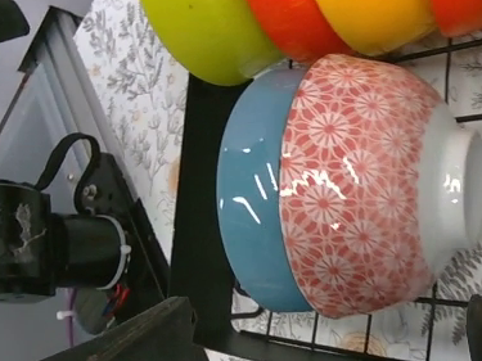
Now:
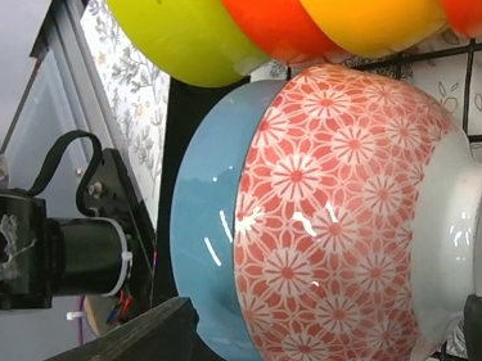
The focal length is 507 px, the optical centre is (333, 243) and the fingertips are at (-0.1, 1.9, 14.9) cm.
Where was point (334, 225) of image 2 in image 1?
[360, 164]
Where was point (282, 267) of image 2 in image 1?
[318, 199]
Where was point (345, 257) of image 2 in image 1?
[368, 189]
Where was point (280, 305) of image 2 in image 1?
[316, 231]
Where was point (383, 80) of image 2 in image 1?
[387, 64]
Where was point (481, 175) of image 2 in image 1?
[466, 136]
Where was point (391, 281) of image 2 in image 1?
[403, 210]
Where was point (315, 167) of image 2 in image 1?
[343, 122]
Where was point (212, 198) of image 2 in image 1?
[260, 150]
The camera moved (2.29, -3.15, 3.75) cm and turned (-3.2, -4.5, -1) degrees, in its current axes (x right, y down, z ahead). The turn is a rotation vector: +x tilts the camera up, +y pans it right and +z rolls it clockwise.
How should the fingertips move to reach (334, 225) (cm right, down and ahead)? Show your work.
Same point in image 1: (360, 164)
Lens distortion: small
Corrected for the turn = (360, 164) rotated by (3.2, 4.5, 1) degrees = (402, 135)
Disparity in y = 135 - 225 = -90 px
Pixels from centre = 135 - 243 = -108 px
Depth = (focal length * move down - pixels from centre * move ahead) / disparity = (507 * (-3.15) - (-108) * 3.75) / (-90) = (-1597.05 - (-405)) / (-90) = -1192.05 / (-90) = 13.2 cm
Right of the camera = (x - centre x) * depth / focal length = (334 - 333) * 13.2 / 507 = 0.0 cm
Down from the camera = (y - centre y) * depth / focal length = (225 - 243) * 13.2 / 507 = -0.5 cm
Offset = (right, down, depth) - fingertips = (0.0, -0.5, 13.2) - (-0.1, 1.9, 14.9) = (0.1, -2.4, -1.7) cm
Is that point where the fingertips would close? no
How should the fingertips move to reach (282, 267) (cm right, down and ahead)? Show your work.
Same point in image 1: (318, 199)
Lens distortion: small
Corrected for the turn = (318, 199) rotated by (3.2, 4.5, 1) degrees = (359, 170)
Disparity in y = 170 - 267 = -97 px
Pixels from centre = 170 - 243 = -73 px
Depth = (focal length * move down - pixels from centre * move ahead) / disparity = (507 * (-3.15) - (-73) * 3.75) / (-97) = (-1597.05 - (-273.75)) / (-97) = -1323.3 / (-97) = 13.6 cm
Right of the camera = (x - centre x) * depth / focal length = (282 - 333) * 13.6 / 507 = -1.4 cm
Down from the camera = (y - centre y) * depth / focal length = (267 - 243) * 13.6 / 507 = 0.6 cm
Offset = (right, down, depth) - fingertips = (-1.4, 0.6, 13.6) - (-0.1, 1.9, 14.9) = (-1.3, -1.3, -1.3) cm
Is that point where the fingertips would close? maybe
